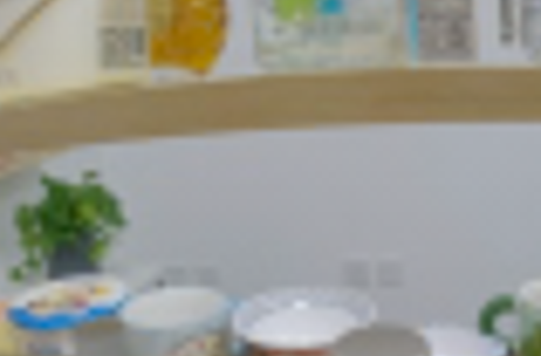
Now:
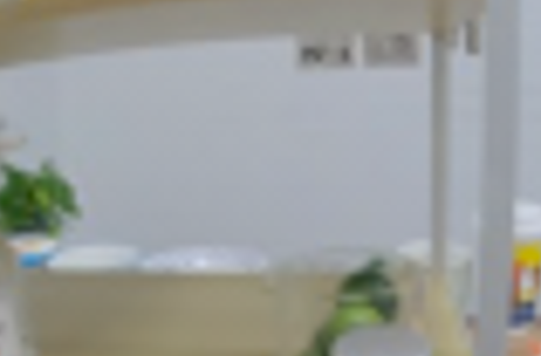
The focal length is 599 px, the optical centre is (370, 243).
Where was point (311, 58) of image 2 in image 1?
hidden
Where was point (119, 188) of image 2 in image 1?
[163, 194]
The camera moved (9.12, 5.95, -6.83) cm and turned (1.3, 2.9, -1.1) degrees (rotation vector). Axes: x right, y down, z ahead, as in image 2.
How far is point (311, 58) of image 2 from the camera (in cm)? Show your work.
Match in image 1: hidden, so can't triangulate
Depth ≈ 196.1 cm
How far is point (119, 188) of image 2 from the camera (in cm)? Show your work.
Match in image 1: (163, 194)
Lens distortion: too large to triangulate
Depth ≈ 208.8 cm
